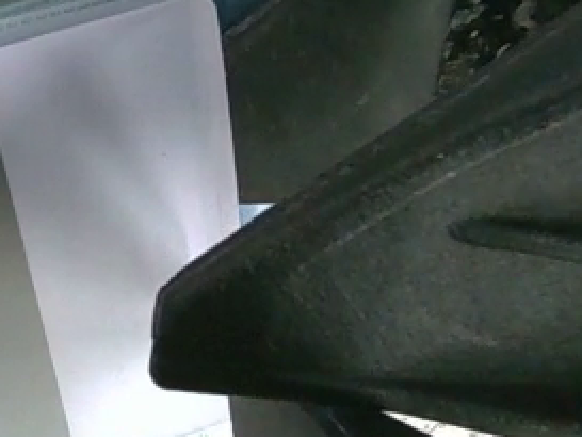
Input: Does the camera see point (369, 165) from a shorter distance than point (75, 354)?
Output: yes
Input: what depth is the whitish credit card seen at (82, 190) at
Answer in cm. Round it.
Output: 14
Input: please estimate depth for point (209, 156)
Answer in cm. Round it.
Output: 15
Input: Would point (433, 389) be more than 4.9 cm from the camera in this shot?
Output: yes
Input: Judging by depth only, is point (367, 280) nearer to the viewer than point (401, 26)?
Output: yes
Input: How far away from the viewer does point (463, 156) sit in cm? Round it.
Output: 10
